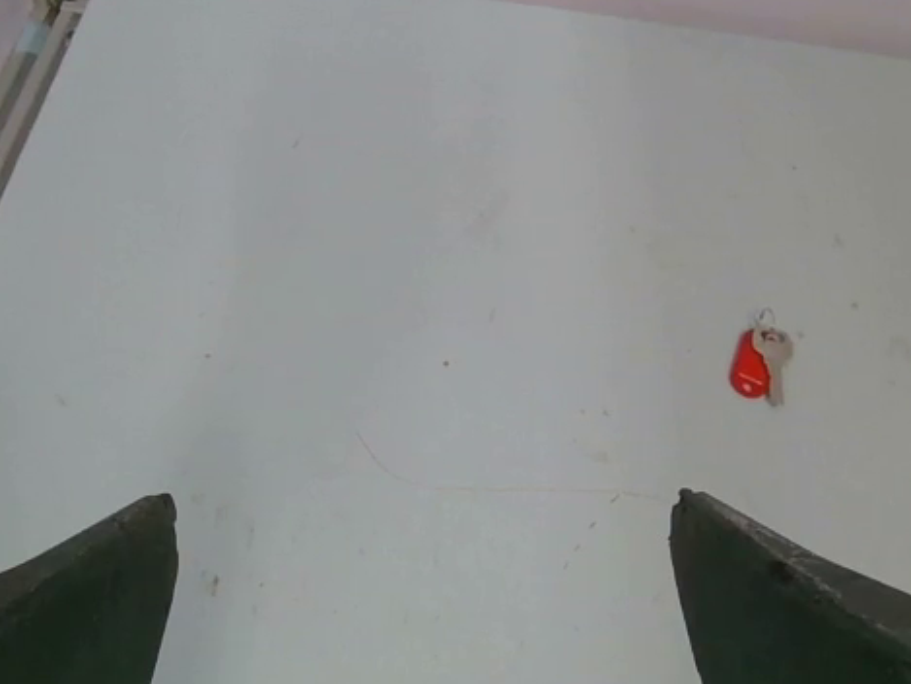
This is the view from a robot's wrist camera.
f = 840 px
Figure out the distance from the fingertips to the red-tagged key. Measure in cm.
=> Roughly 37.7 cm
